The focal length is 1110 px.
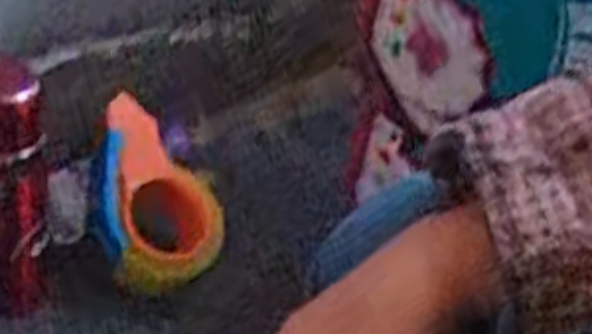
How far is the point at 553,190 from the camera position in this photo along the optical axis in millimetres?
444

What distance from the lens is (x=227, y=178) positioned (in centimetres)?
116.4

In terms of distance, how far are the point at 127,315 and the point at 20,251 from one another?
0.464ft

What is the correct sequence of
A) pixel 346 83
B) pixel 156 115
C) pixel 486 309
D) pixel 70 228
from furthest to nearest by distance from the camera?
1. pixel 346 83
2. pixel 156 115
3. pixel 70 228
4. pixel 486 309

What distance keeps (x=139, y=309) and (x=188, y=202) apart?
0.443 ft

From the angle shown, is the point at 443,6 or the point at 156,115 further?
the point at 156,115

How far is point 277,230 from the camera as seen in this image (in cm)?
124.0

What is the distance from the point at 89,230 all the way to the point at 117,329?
0.098m

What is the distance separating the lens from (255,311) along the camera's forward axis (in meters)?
1.116

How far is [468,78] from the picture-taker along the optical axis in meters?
0.750

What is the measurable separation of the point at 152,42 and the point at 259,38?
5.95 inches

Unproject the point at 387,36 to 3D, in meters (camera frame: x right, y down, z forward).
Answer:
(0.061, -0.087, 0.763)

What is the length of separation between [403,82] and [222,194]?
0.419 meters

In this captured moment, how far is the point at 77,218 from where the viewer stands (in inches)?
37.42

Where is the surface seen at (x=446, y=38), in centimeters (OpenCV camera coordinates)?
(9.6, -8.2, 73.1)

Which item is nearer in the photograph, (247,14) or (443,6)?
(443,6)

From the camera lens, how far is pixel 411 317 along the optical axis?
44.5 cm

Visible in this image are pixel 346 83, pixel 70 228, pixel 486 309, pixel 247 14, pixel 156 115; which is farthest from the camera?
pixel 346 83

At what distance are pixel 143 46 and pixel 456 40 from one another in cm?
41.8

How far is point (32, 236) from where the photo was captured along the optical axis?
0.908 m

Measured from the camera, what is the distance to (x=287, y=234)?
4.134ft

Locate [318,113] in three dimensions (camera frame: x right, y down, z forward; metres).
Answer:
(0.025, -0.060, 1.265)

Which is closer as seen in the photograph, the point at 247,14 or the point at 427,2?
the point at 427,2
